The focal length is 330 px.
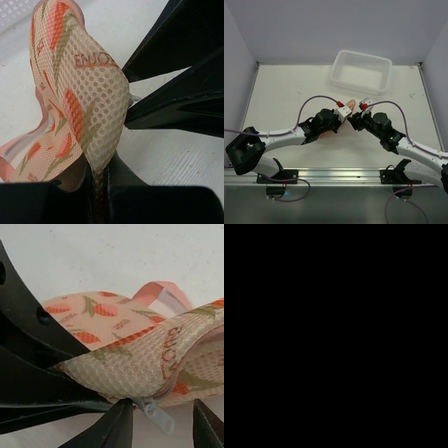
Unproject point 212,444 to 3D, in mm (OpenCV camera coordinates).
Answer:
(29, 31, 90)

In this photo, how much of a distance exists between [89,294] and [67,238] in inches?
5.89

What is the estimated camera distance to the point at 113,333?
28.0 centimetres

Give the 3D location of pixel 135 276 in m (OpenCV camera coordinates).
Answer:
(0.027, -0.067, 0.376)

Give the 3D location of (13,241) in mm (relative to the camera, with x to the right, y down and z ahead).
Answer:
(-126, -122, 462)

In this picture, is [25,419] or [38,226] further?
[38,226]

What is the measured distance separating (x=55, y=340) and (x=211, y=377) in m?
0.079

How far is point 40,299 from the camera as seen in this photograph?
1.304 feet

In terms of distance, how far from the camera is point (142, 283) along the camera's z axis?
0.368 metres

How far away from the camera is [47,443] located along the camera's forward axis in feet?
1.015

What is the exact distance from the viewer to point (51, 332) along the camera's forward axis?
14.8 cm

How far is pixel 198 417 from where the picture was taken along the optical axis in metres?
0.124

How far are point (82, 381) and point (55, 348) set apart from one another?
18 millimetres

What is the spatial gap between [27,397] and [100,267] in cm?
28.5

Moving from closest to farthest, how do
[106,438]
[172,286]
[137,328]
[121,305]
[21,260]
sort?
[106,438]
[137,328]
[121,305]
[172,286]
[21,260]

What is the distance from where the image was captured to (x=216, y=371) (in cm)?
16.0

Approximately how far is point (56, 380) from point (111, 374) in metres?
0.026

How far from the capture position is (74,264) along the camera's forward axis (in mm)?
411

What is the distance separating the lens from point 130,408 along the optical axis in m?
0.138

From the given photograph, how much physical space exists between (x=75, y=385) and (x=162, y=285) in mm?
208

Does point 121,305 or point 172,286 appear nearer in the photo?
point 121,305

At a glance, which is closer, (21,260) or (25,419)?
(25,419)

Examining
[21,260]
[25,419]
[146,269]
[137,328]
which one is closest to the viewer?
[25,419]
